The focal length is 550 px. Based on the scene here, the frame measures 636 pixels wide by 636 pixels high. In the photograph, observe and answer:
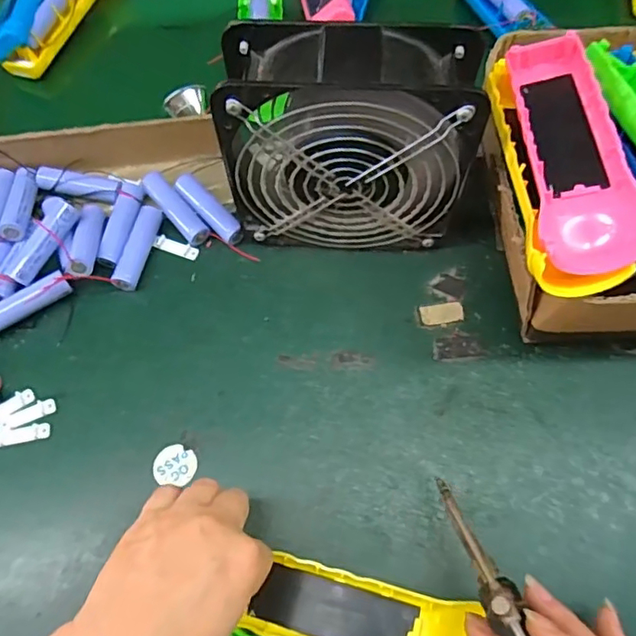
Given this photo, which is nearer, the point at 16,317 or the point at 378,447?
the point at 378,447

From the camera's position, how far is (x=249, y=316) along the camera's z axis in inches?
15.53

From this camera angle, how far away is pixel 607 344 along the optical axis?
37.5cm

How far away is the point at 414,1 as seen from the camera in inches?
22.42

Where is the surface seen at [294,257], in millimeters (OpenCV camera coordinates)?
(-17, -45, 411)

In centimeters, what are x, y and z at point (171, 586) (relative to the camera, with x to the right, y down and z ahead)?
(-6.0, 11.1, 22.7)

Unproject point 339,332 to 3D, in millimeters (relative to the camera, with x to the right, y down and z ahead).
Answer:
(15, 10, 386)

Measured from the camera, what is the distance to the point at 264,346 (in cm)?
38.5

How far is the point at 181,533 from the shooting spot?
0.812ft

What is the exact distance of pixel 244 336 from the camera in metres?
0.388

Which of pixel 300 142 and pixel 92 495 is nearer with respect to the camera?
pixel 300 142

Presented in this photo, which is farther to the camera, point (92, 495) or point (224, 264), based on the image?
point (224, 264)

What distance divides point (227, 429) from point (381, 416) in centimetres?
10.2

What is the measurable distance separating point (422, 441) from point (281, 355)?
0.361 feet

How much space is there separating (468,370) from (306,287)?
0.417 feet

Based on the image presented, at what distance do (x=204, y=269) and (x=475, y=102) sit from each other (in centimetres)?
22.3

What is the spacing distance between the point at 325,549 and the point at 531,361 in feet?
0.596

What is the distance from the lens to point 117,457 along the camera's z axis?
356 mm

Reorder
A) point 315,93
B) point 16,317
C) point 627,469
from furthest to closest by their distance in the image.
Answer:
point 16,317 > point 627,469 > point 315,93

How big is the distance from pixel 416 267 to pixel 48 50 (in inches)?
15.85

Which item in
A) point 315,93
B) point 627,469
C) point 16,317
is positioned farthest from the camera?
point 16,317

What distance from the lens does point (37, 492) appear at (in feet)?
1.150

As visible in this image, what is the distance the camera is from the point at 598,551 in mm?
322
